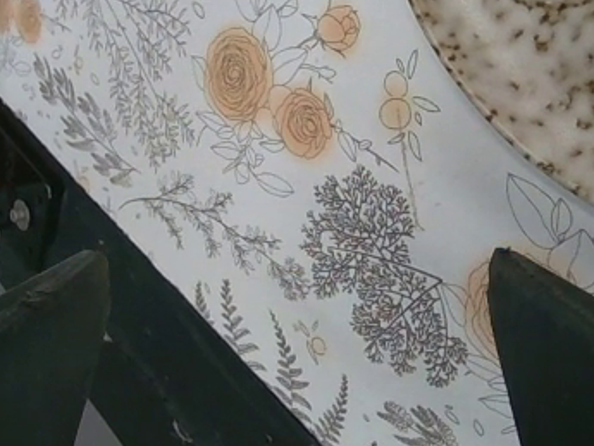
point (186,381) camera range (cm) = 34
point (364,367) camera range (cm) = 26
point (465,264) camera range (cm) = 23
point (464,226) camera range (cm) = 22
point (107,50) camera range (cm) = 34
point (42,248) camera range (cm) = 42
